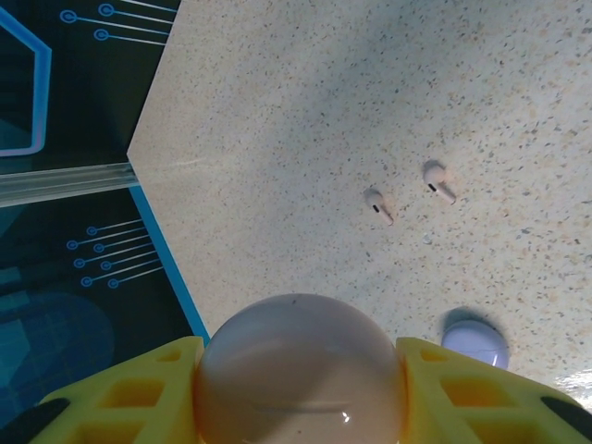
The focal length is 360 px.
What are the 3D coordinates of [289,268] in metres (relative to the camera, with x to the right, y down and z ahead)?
(-0.010, 0.052, 0.436)

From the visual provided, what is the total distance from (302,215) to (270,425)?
33.0 cm

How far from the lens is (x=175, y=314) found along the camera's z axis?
695 mm

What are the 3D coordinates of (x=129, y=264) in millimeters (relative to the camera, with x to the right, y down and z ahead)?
(-322, 74, 693)

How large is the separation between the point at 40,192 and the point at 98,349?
0.299 m

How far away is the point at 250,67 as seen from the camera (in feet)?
1.335

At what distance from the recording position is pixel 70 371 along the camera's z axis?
22.28 inches

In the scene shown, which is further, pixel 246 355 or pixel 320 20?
pixel 320 20

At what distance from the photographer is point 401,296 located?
333mm

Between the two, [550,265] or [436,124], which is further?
[436,124]

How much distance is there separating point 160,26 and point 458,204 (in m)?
0.459

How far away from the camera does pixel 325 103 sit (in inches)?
13.60

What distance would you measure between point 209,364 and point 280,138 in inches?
13.53

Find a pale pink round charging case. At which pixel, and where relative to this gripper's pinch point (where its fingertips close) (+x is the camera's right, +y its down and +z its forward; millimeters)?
(301, 369), offset (-1, -5, -20)

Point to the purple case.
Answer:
(475, 341)

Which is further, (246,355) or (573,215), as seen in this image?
(573,215)

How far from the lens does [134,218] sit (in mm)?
739

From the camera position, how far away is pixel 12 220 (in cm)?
61.5

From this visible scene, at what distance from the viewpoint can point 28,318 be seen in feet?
1.860
